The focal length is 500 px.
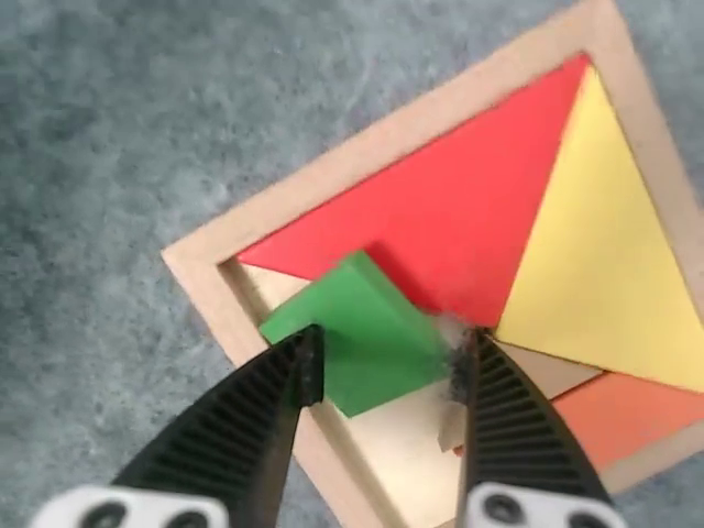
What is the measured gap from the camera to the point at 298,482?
148 millimetres

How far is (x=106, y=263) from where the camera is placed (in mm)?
132

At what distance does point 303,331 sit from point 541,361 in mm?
65

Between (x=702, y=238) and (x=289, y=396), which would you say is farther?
(x=702, y=238)

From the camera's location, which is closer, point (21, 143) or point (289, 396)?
point (289, 396)

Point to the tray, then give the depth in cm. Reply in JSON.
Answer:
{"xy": [210, 276], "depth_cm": 12.6}

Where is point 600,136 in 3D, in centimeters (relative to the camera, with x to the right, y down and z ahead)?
(6.1, -2.9, 12.2)

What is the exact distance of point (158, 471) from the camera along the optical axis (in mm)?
80

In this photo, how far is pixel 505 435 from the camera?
0.296 feet

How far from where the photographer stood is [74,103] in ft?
0.41

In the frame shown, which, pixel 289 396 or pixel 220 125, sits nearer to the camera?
pixel 289 396

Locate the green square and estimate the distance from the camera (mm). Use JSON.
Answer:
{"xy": [363, 342], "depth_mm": 126}

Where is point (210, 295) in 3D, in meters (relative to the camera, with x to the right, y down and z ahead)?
(-0.034, 0.010, 0.127)

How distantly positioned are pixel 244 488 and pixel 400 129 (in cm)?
8.4

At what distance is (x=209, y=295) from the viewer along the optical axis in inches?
5.00

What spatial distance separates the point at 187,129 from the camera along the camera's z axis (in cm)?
12.6

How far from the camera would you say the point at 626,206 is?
0.412 feet

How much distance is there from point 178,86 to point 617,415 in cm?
14.4

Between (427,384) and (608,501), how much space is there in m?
0.06
